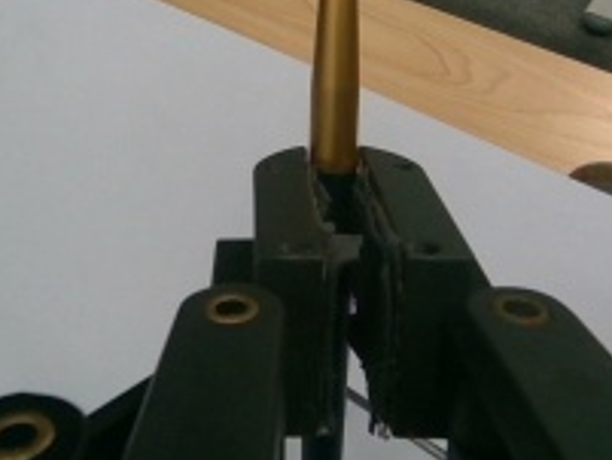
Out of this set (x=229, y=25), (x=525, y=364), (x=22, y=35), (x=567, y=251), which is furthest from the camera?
(x=229, y=25)

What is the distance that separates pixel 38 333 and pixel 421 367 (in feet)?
0.67

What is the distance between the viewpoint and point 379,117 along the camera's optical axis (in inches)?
12.24

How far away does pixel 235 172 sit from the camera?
29.2 centimetres

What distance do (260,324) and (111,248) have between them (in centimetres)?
21.3

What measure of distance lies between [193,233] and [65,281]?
0.05 meters

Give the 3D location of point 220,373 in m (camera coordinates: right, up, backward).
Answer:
(-0.008, -0.013, -0.062)

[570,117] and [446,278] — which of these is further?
[570,117]

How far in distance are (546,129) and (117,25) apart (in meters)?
0.23

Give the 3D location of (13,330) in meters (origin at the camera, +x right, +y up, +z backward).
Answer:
(-0.111, -0.038, -0.248)

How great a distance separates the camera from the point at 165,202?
0.28m

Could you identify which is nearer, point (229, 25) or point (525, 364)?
point (525, 364)

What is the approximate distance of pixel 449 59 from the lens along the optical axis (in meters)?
0.36

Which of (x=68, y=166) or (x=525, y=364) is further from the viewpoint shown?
(x=68, y=166)

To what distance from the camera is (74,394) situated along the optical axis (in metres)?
0.23

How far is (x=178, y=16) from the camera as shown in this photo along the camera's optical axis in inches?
13.73

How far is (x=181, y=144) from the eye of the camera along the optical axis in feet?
0.98

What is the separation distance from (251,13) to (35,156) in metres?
0.16

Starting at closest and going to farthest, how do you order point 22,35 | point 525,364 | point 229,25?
point 525,364
point 22,35
point 229,25

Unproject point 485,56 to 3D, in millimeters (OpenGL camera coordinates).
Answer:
(99, 97, -366)

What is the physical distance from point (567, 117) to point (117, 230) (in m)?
0.23

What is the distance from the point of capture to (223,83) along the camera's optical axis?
32.2 cm

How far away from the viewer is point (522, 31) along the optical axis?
1317 millimetres
